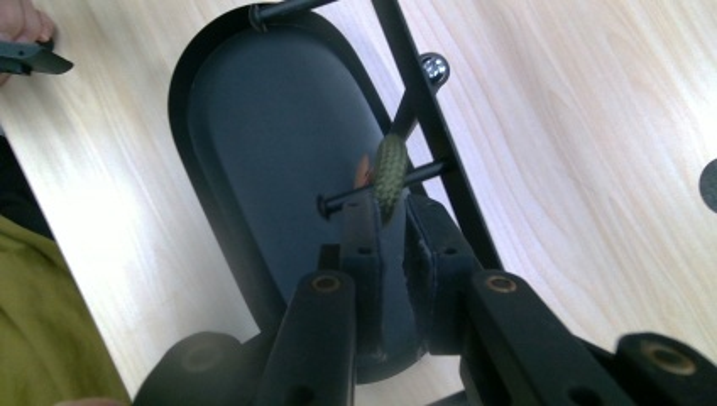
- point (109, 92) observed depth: 30cm
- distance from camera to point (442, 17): 30cm
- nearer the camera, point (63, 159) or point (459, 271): point (459, 271)
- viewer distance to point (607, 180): 30cm
